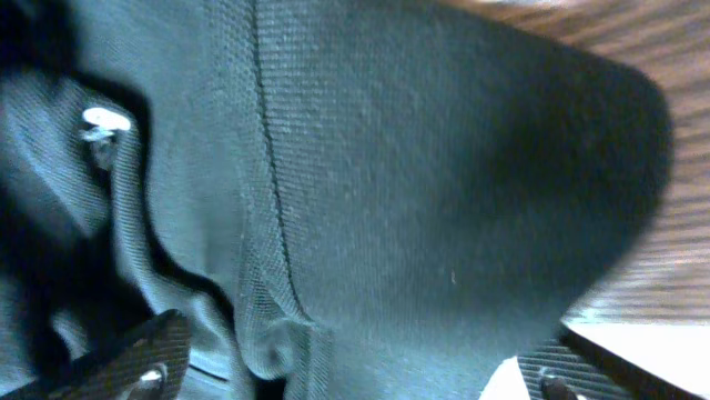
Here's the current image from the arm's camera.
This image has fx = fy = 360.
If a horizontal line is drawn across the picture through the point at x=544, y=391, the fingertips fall above it.
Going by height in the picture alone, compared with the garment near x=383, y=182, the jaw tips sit lower.
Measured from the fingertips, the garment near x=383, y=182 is 0.04 metres away.
